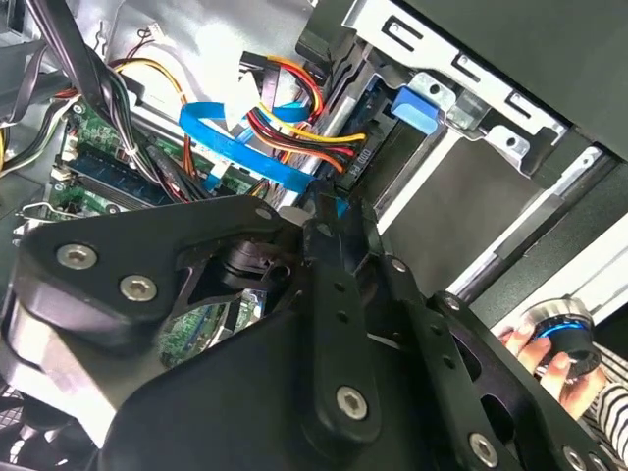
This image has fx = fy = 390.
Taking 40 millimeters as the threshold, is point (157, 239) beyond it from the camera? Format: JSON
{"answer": true}
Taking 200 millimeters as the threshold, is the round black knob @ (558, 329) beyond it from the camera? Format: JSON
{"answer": true}
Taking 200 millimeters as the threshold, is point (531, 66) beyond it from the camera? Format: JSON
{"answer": false}
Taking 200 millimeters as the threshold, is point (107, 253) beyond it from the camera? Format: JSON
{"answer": false}
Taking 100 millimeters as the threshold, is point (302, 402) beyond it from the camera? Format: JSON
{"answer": false}
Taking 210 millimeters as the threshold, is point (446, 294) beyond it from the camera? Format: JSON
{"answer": false}
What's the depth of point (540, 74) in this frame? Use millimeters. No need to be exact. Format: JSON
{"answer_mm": 115}
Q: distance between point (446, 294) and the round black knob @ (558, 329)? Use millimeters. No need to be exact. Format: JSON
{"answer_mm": 329}
